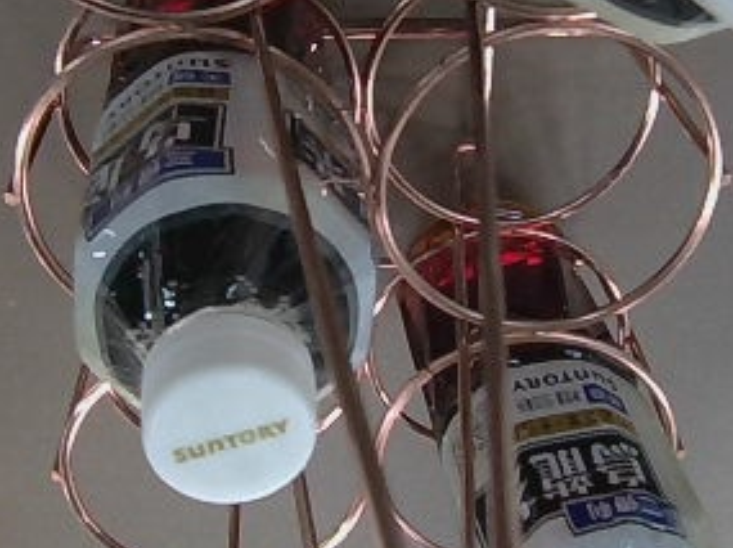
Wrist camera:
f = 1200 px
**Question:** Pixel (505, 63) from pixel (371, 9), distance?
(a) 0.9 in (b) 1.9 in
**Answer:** (b) 1.9 in

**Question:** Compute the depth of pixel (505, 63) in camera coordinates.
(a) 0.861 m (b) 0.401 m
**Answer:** (b) 0.401 m

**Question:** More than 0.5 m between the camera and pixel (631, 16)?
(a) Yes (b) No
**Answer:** (b) No

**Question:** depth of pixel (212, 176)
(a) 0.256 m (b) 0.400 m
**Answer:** (a) 0.256 m

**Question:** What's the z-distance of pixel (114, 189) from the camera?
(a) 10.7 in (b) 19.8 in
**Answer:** (a) 10.7 in

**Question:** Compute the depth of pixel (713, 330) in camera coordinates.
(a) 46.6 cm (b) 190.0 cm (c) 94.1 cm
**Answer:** (a) 46.6 cm

